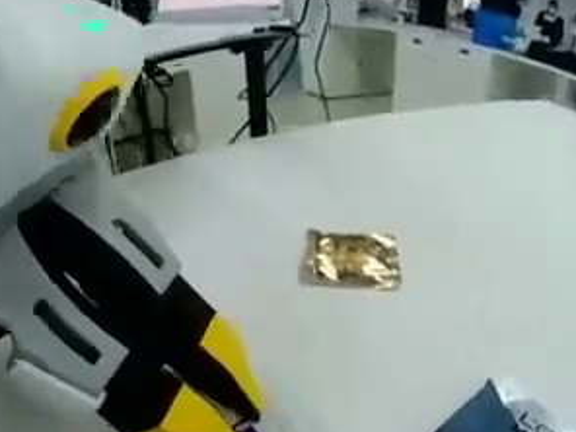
Input: which of the spot at (481, 290) and the spot at (432, 43) does the camera see from farther away
(A) the spot at (481, 290)
(B) the spot at (432, 43)
Output: (B) the spot at (432, 43)
Input: Need to know how much deeper the spot at (273, 269) is than the spot at (26, 117).
(A) 19 cm
(B) 9 cm
Output: (A) 19 cm
Input: What's the distance from my viewpoint to the spot at (331, 71)?
(A) 348 cm
(B) 1581 cm
(C) 163 cm
(D) 742 cm
Output: (A) 348 cm
Input: What's the length of the vector from the spot at (183, 125) to the spot at (273, 269)?
(A) 182 cm
(B) 99 cm
Output: (A) 182 cm
